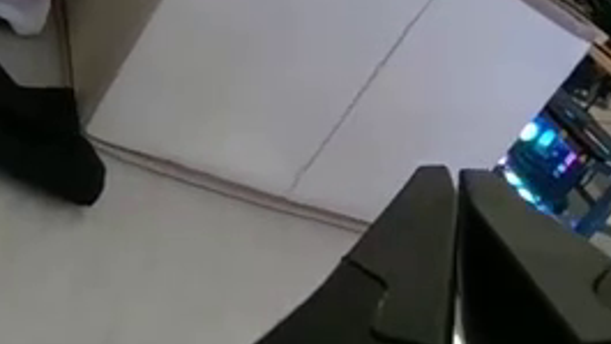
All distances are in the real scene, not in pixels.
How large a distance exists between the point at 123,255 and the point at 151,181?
0.076 meters

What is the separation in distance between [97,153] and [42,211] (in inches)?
2.81

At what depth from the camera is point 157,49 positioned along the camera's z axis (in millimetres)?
402

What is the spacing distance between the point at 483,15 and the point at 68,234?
0.253 meters

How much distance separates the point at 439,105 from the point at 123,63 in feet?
0.625

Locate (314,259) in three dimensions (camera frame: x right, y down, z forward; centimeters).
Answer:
(0.8, 5.5, 49.3)

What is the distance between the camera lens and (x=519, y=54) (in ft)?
1.449

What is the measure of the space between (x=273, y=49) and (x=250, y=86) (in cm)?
2.8

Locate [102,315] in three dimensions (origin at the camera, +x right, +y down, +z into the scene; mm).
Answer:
(-90, 63, 356)

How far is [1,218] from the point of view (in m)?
0.365

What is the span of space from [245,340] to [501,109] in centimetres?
21.3

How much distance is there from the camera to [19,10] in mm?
476

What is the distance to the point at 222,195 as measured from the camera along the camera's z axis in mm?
492

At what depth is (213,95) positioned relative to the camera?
0.429 m

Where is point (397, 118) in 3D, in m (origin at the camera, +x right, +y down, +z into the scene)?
(0.059, -0.034, 0.464)

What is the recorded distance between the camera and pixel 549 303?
0.065 metres

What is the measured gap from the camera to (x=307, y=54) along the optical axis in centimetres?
41.9

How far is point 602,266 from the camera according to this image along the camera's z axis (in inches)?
2.83
